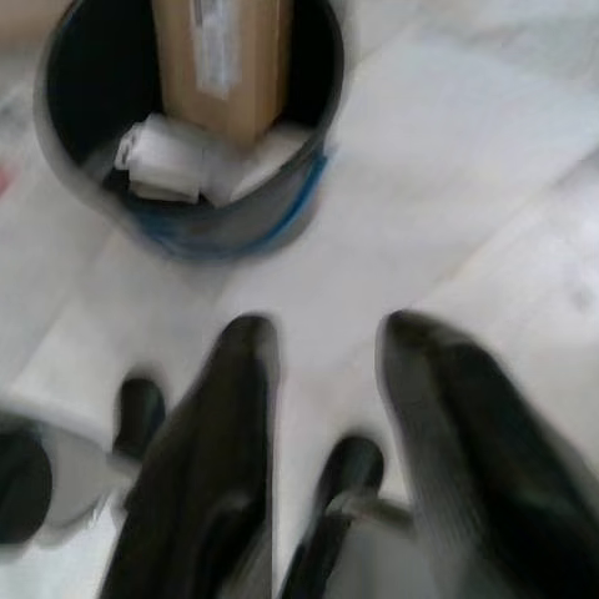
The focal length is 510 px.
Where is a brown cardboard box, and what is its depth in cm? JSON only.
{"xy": [225, 49], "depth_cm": 44.9}
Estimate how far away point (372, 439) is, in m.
0.625
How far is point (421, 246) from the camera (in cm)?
65.1
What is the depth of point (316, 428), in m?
0.649
